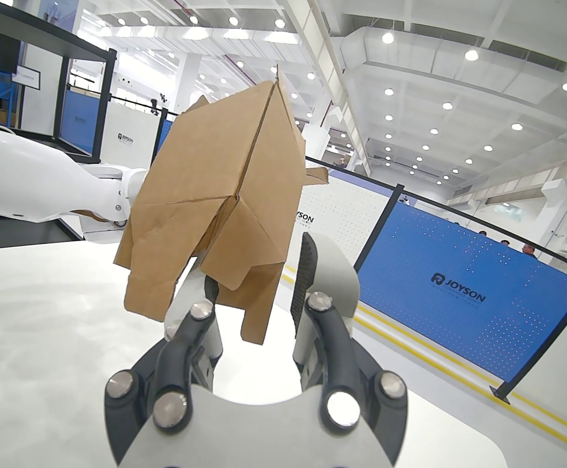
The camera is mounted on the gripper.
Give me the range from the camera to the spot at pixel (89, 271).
0.43m

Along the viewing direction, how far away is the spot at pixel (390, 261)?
1.71m

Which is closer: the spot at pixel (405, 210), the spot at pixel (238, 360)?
the spot at pixel (238, 360)

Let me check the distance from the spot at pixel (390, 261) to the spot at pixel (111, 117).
3.79m

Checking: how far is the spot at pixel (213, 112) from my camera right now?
0.14m

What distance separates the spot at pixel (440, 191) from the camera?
7.10m

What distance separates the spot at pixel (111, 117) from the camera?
2.97m

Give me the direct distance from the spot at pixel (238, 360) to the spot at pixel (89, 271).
0.34m

